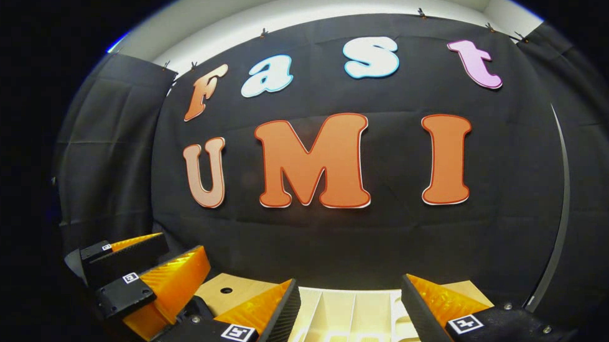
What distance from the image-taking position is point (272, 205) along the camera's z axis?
669 millimetres

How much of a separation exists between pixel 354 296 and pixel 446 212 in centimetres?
39.4

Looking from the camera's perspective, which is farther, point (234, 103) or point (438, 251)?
point (234, 103)

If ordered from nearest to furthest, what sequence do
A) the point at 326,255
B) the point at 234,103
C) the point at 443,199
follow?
the point at 443,199, the point at 326,255, the point at 234,103

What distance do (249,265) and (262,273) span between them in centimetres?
7.3

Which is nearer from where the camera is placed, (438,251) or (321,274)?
(438,251)

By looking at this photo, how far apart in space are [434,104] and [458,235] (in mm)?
484

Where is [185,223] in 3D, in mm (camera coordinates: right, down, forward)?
(-630, 272, 868)

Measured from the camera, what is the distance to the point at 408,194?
1.709ft

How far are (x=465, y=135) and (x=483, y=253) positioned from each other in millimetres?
478

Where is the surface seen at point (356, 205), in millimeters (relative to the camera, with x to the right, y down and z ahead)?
(154, 116, 572)

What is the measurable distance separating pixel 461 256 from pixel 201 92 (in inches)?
52.02

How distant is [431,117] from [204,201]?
3.027 ft

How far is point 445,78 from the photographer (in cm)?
46.6

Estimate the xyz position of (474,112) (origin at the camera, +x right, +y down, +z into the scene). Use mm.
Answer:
(514, -241, 439)

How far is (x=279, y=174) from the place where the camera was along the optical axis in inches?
25.60

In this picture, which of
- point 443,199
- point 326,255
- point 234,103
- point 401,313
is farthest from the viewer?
point 234,103

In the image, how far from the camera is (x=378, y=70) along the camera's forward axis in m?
0.540

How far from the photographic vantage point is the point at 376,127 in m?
0.544

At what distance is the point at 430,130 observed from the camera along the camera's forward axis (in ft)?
1.605

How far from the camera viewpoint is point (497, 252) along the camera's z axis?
1.329ft

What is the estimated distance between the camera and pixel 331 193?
0.595 m
